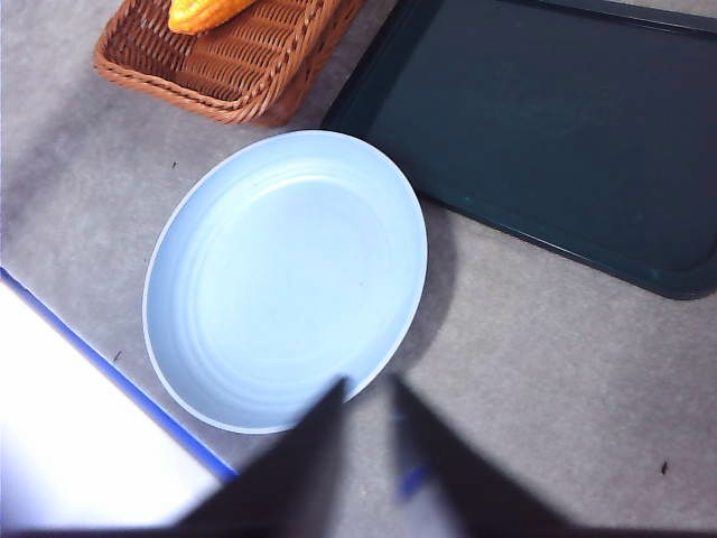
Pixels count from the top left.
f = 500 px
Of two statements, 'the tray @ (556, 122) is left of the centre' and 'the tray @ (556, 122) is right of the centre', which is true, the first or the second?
the second

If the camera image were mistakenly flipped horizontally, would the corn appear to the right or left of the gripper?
right

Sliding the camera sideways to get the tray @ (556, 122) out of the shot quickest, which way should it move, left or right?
left

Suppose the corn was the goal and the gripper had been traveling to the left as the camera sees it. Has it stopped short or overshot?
stopped short

